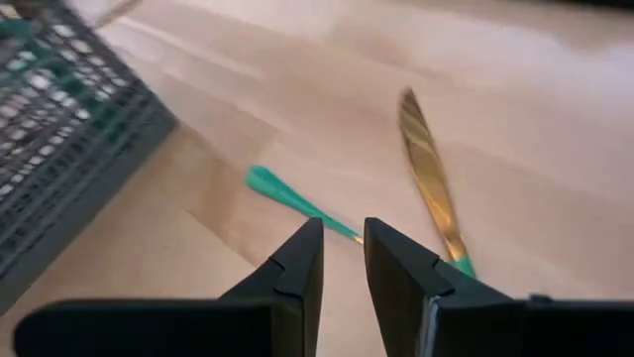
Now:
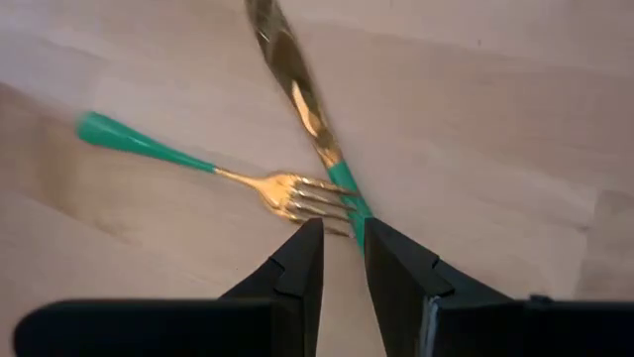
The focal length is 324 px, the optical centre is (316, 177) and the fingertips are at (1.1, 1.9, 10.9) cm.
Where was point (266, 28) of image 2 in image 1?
[414, 133]
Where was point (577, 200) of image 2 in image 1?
out of view
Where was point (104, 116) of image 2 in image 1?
[267, 171]
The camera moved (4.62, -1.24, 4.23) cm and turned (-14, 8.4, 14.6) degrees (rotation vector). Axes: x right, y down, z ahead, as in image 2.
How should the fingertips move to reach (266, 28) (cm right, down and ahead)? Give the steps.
Same point in image 1: (414, 133)
Lens distortion: small
Without the rotation = (414, 133) rotated by (14, -8.4, -14.6) degrees = (345, 32)
Shift in x = 345 - 266 = 79 px
Pixels from centre = 345 - 316 = 29 px
Depth = (focal length · move right - pixels from centre · move ahead) / shift = (324 · 4.62 - 29 · 4.23) / 79 = (1496.88 - 122.67) / 79 = 1374.21 / 79 = 17.4 cm
Right of the camera = (x - centre x) · depth / focal length = (266 - 316) · 17.4 / 324 = -2.7 cm
Down from the camera = (y - centre y) · depth / focal length = (28 - 177) · 17.4 / 324 = -8.0 cm
From the fingertips = (right, down, depth) - fingertips = (-2.7, -8.0, 17.4) - (1.1, 1.9, 10.9) = (-3.8, -9.9, 6.5) cm
Between the fingers? no
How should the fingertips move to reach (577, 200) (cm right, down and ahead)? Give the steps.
Same point in image 1: out of view, so can't triangulate
Estimated depth ≈ 12.6 cm
Right of the camera ≈ 10.3 cm
Down from the camera ≈ 0.9 cm
From the fingertips = (right, down, depth) - fingertips = (10.3, 0.9, 12.6) - (1.1, 1.9, 10.9) = (9.2, -1.0, 1.7) cm
Between the fingers? no
